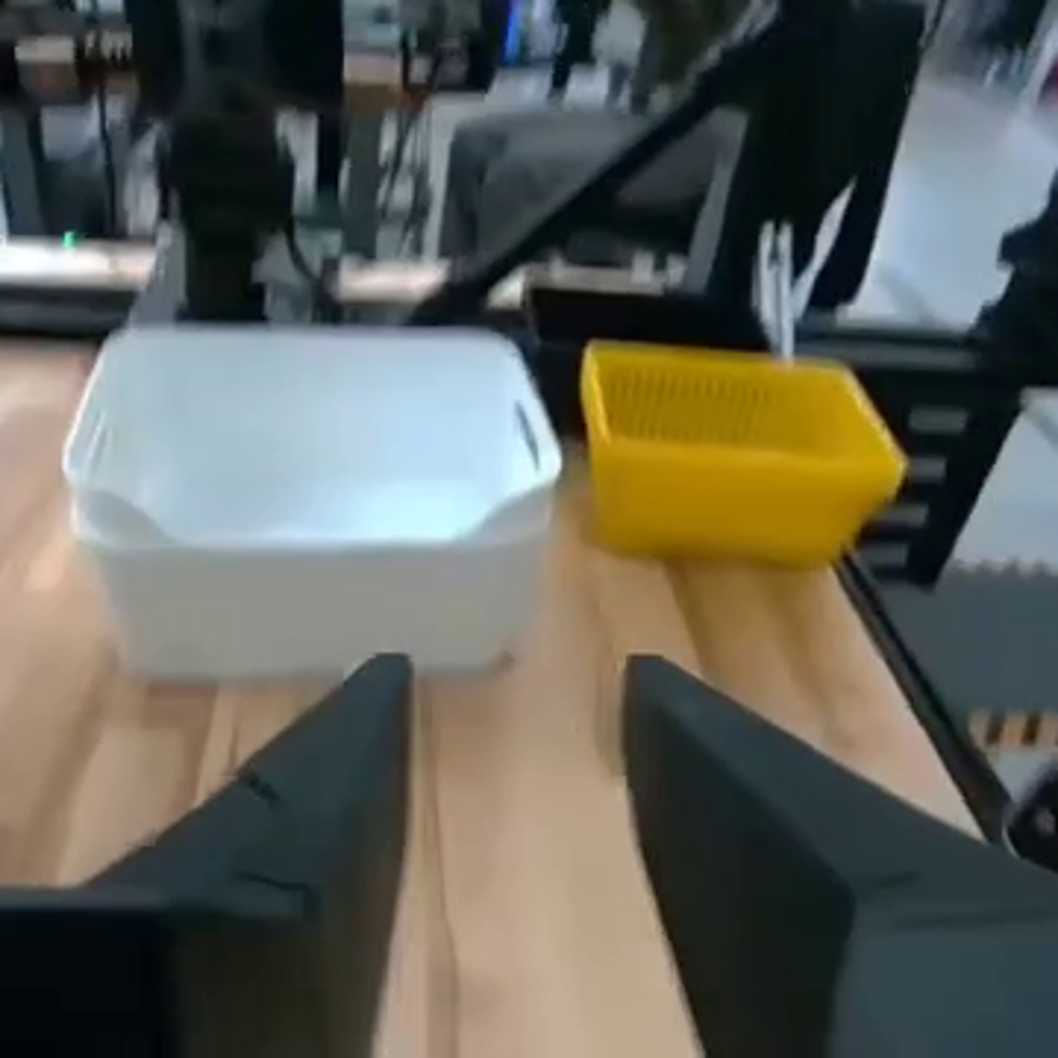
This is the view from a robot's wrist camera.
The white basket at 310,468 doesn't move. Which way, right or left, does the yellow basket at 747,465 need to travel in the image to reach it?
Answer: left
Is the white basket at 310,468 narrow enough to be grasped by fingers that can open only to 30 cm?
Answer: Yes
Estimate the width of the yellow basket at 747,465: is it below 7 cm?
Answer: No
